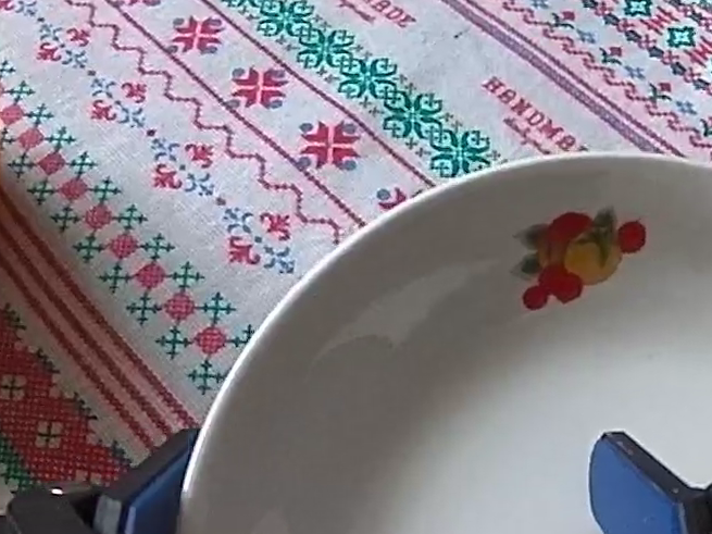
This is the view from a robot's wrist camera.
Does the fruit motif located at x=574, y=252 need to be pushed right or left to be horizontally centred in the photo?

Left

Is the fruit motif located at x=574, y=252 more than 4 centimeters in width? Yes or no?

No

